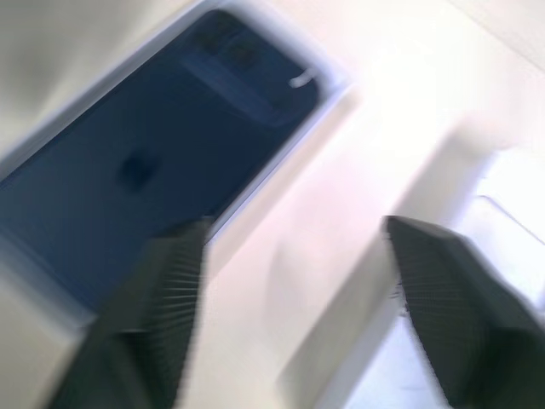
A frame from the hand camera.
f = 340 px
[request] From the camera's point of view, which is nearer: the surface at [244, 83] or the surface at [479, 14]?
[reply] That's the surface at [244, 83].
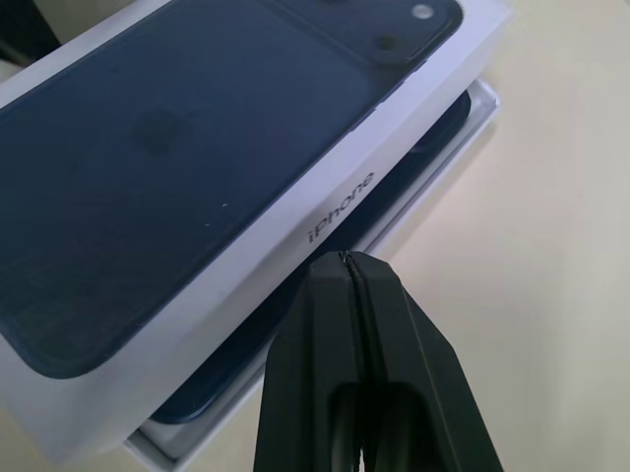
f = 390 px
[request] From the camera's point of view, which is nearer: the surface at [200, 303] or the surface at [371, 377]?
[reply] That's the surface at [371, 377].
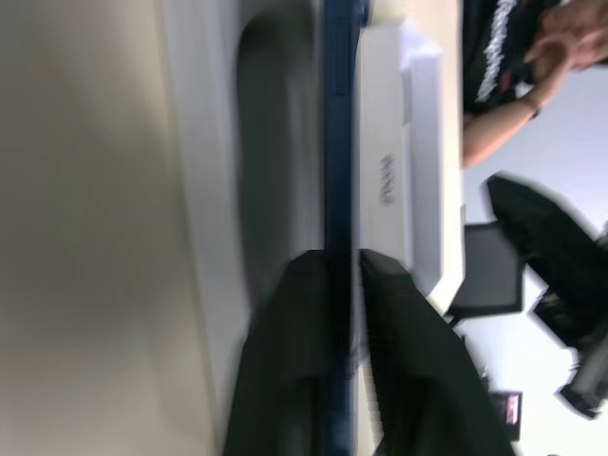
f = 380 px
[request] From the camera's point of view, which is nearer: the surface at [176, 116] or the surface at [441, 204]?
[reply] That's the surface at [176, 116].
